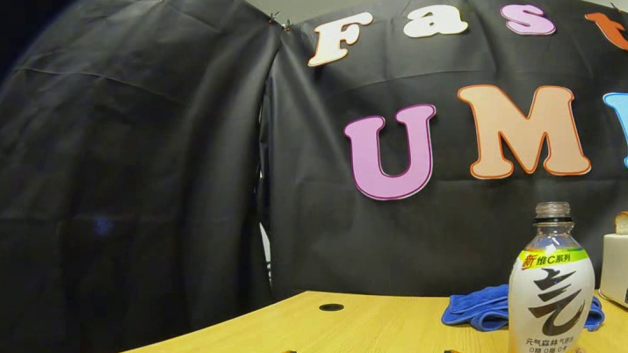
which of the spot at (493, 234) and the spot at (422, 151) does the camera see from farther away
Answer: spot at (422, 151)
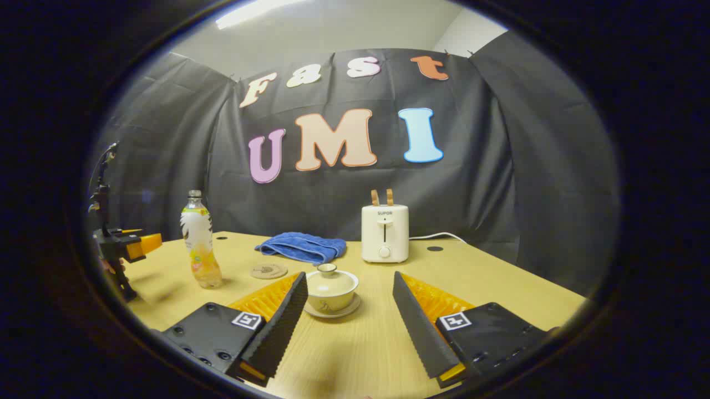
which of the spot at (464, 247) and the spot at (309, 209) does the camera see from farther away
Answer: spot at (309, 209)
